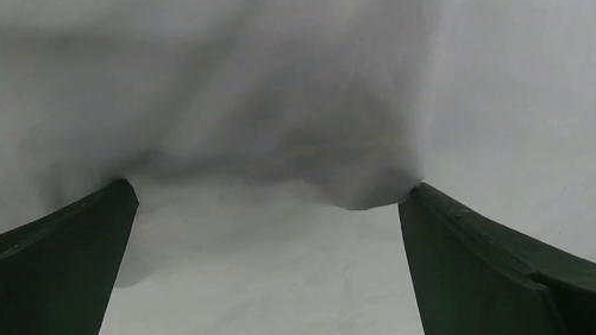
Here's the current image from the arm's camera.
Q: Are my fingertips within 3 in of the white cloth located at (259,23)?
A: yes
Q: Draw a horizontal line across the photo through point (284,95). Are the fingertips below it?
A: yes
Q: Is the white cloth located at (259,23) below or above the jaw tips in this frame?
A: above
